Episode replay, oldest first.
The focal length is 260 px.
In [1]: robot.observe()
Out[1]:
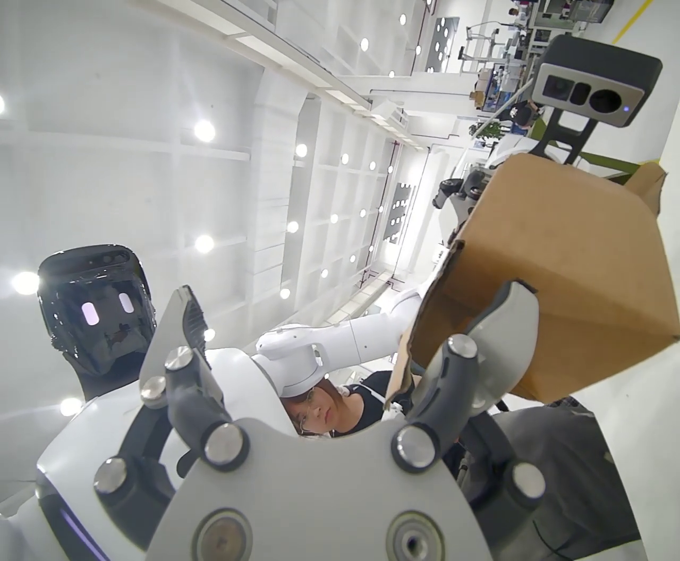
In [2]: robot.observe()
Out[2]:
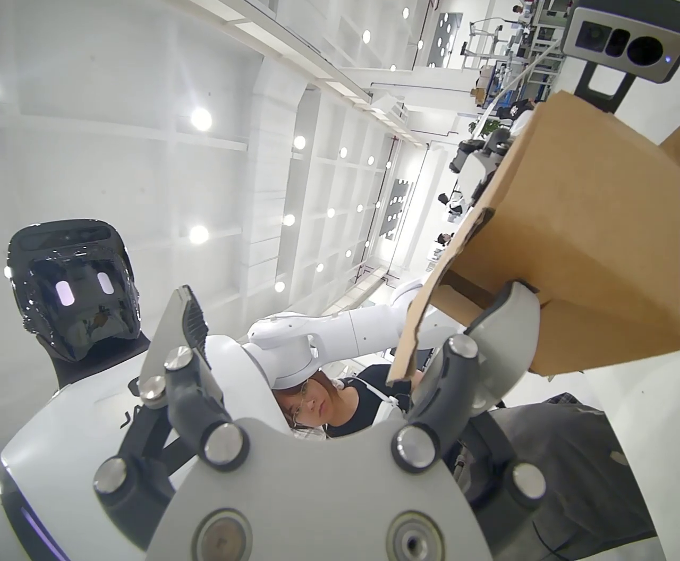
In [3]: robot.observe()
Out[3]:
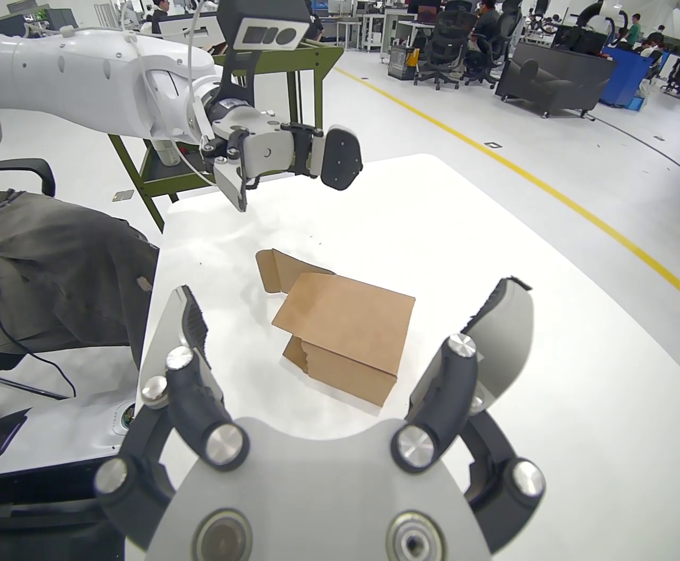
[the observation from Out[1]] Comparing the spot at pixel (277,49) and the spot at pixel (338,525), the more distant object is the spot at pixel (277,49).
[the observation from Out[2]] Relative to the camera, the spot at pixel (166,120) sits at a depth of 322 cm.
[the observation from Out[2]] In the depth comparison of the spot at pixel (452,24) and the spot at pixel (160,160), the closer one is the spot at pixel (160,160).
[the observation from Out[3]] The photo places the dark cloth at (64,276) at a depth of 43 cm.
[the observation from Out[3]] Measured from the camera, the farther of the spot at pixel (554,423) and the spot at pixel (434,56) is the spot at pixel (434,56).
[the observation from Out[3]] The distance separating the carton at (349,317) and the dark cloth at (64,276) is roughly 52 cm.
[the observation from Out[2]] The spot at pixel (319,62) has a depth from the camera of 374 cm.
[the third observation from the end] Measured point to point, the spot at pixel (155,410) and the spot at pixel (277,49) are 460 cm apart.
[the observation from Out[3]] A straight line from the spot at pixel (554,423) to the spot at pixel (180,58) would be 55 cm long.
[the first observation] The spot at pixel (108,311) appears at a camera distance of 40 cm.
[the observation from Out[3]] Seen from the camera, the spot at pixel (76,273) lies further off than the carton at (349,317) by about 20 cm.
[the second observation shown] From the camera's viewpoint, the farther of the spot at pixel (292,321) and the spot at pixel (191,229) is the spot at pixel (191,229).
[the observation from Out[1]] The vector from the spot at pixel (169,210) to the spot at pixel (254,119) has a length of 194 cm.
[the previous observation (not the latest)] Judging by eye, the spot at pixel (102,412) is 23 cm from the camera.
